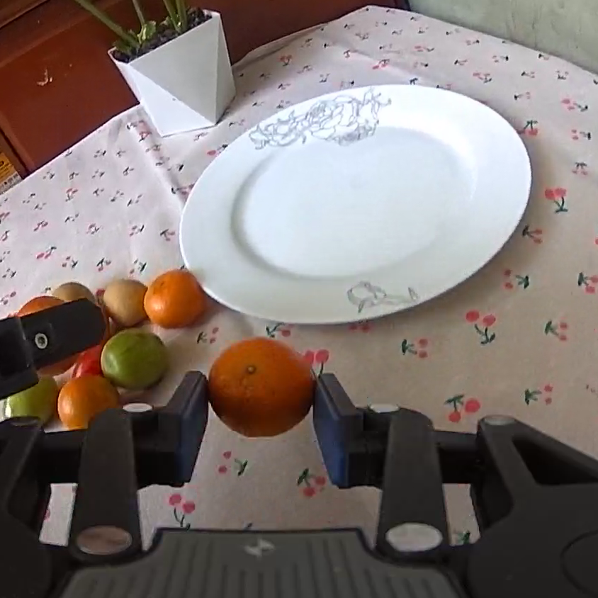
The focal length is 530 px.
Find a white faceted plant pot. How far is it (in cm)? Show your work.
Pixel: (184, 83)
Endpoints: (136, 99), (229, 60)
Span in pixels = √((229 - 136)² + (99 - 60)²) = 101 px
Actual span ≈ 8.2 cm
Distance from the camera = focal length · actual span / span in pixels = 530 · 8.2 / 101 = 43.0 cm
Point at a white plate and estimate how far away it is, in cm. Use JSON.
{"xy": [361, 202], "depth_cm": 28.9}
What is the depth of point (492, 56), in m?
0.357
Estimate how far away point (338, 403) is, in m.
0.110
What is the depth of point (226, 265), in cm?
28.0
